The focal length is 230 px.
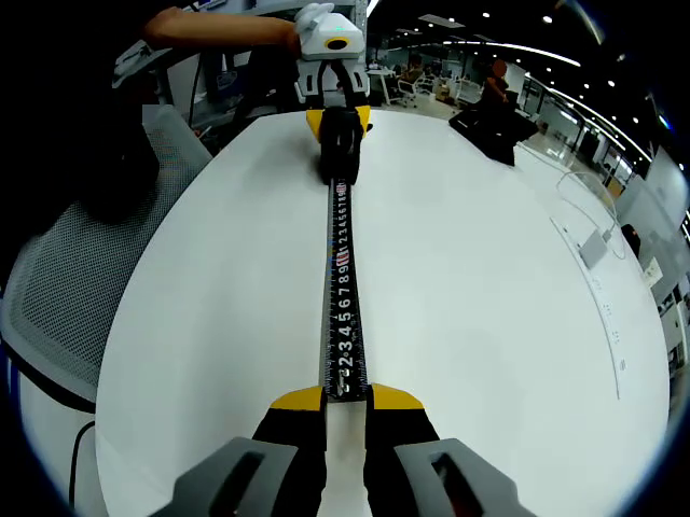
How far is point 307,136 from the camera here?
36.5cm

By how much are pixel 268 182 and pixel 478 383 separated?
0.304 metres

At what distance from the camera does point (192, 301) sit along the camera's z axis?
0.160 m

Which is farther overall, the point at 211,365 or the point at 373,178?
the point at 373,178

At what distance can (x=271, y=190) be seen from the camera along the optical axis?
25.1cm

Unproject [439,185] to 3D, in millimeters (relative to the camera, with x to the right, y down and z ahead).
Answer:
(120, -115, 267)

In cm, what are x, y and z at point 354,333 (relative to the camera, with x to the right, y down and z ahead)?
(0.4, 3.8, 14.1)

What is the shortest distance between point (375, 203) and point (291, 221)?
0.091m

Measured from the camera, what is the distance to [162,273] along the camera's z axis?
176 mm

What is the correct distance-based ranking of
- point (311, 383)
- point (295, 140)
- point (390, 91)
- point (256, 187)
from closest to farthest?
point (311, 383) < point (256, 187) < point (295, 140) < point (390, 91)

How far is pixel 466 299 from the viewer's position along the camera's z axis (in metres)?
0.169

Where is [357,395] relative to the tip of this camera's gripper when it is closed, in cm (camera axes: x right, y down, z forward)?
(0.1, 0.7, -1.0)

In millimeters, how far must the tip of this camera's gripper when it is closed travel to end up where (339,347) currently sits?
21

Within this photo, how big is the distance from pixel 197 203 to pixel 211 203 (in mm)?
27

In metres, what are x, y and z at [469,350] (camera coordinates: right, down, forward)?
(0.089, 0.057, 0.144)

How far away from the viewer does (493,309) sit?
164 millimetres

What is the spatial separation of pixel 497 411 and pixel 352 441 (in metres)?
0.105

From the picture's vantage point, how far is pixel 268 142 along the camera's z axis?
354 millimetres

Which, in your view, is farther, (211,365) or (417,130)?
(417,130)

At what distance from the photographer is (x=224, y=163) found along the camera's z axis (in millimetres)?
311

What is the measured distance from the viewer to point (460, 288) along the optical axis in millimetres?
175

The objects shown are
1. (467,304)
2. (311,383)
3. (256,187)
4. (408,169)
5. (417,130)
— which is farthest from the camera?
(417,130)

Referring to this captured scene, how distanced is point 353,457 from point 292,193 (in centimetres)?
25.6

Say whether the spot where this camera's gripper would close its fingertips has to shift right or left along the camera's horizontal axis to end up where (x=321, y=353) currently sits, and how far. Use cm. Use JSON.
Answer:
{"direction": "left", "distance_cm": 2.1}

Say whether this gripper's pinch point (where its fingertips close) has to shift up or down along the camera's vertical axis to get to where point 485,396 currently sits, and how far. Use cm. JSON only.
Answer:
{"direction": "down", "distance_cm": 2.5}

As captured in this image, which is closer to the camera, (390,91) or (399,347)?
(399,347)

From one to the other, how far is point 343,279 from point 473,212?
0.613ft
